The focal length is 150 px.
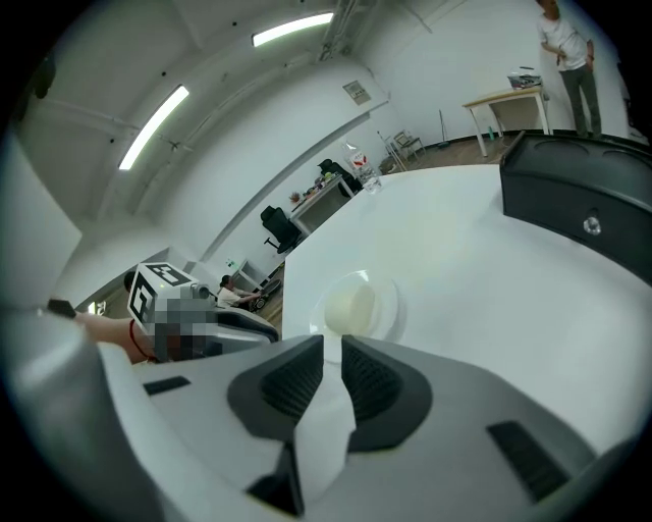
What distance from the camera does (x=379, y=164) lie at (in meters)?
2.511

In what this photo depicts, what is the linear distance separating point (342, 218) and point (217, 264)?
2.520 m

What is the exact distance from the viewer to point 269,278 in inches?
98.98

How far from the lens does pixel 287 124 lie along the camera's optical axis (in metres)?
1.961

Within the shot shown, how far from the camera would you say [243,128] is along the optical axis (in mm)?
1812

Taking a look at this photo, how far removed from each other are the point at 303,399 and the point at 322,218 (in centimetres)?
241.6

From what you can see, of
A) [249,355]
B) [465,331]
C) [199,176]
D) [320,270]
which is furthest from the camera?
[199,176]

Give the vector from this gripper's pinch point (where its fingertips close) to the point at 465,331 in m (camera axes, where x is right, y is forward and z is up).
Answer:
(0.141, 0.008, -0.018)

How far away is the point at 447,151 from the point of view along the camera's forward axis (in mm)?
1867

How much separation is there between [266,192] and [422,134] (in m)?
3.100

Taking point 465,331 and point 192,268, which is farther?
point 192,268

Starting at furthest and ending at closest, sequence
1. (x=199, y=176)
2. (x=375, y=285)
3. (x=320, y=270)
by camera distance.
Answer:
(x=199, y=176), (x=320, y=270), (x=375, y=285)

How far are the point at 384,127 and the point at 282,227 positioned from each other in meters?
2.710

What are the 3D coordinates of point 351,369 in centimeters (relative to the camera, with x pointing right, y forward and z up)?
(1.5, 8.9, -7.3)

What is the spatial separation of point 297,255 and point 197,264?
8.477ft

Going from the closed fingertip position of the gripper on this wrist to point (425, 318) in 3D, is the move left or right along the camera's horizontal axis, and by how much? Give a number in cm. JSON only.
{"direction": "right", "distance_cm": 11.7}

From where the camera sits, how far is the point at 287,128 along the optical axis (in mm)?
1983

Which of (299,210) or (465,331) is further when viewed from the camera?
(299,210)

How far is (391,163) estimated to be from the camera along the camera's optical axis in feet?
7.907

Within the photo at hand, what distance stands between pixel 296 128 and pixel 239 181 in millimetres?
1242

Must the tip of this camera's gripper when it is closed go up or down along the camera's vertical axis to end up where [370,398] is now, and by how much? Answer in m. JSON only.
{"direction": "down", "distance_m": 0.025}

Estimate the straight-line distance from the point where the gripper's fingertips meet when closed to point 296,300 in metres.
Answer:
0.279

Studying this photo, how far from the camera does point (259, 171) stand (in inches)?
81.14

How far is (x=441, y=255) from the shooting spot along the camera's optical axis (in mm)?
189

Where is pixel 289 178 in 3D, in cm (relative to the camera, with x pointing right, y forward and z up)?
(-60.8, 219.6, 125.3)

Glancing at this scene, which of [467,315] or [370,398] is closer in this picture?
[370,398]

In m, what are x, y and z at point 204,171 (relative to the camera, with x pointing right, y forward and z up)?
(-1.958, 1.836, 1.381)
